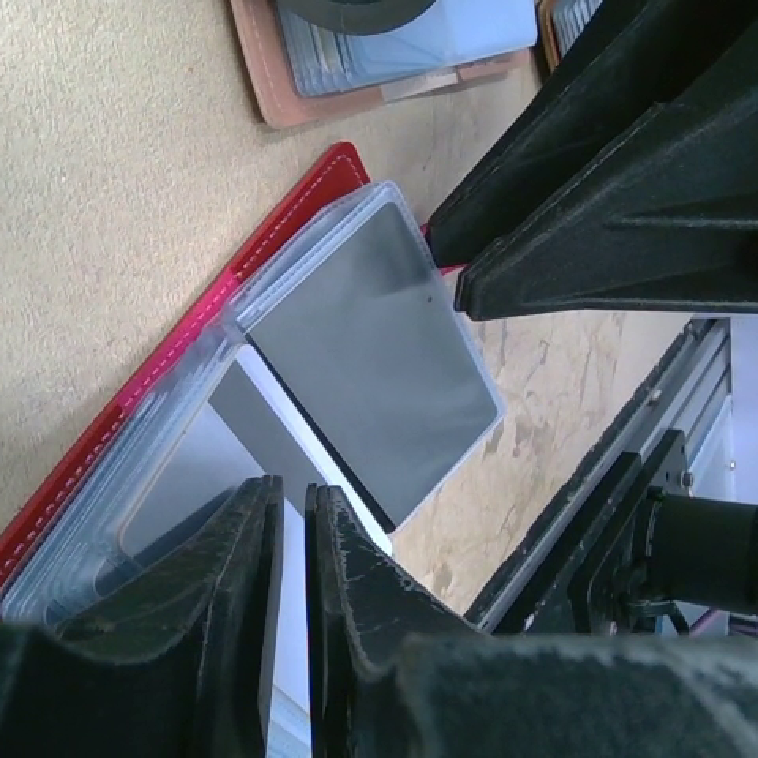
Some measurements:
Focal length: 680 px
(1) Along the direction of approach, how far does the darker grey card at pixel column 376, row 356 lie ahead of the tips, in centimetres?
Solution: 5.4
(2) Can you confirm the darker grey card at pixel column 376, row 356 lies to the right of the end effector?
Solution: yes
